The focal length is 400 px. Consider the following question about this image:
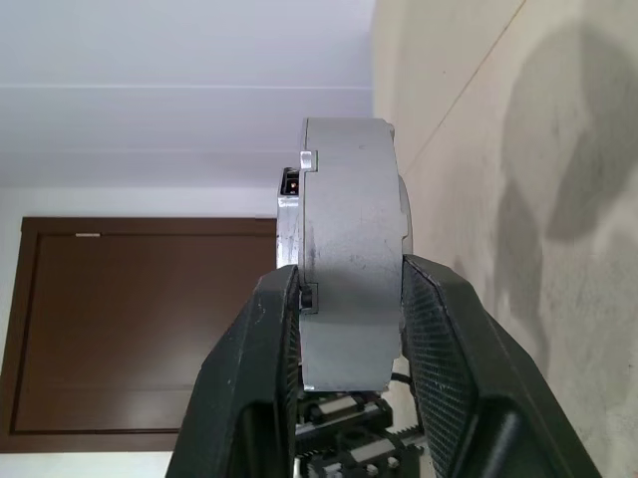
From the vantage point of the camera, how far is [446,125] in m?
0.357

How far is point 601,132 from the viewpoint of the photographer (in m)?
0.169

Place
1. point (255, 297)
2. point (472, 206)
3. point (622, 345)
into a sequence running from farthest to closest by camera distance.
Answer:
point (472, 206) → point (622, 345) → point (255, 297)

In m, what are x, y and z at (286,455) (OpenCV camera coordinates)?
(-0.004, 0.035, 0.064)

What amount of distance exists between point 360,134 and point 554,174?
141mm

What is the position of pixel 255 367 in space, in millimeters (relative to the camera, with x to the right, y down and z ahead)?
(-9, 21, 64)

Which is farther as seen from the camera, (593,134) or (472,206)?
(472,206)

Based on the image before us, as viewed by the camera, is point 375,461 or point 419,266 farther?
point 375,461

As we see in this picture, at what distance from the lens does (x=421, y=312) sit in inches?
3.30

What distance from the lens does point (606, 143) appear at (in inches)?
6.56

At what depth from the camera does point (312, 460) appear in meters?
0.181

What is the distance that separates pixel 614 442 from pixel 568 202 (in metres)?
0.107

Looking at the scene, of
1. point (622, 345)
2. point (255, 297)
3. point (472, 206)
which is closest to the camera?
point (255, 297)

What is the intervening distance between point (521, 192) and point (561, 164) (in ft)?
0.127

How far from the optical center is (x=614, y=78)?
0.161 m

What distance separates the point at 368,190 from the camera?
10.3 centimetres

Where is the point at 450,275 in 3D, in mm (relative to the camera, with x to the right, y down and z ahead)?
(28, 7, 81)

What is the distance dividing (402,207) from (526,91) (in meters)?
0.175

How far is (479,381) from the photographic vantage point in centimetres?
6.0

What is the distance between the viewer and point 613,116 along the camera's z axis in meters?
0.163

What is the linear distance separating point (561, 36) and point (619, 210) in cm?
9.4

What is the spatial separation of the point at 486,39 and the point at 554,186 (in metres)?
0.130
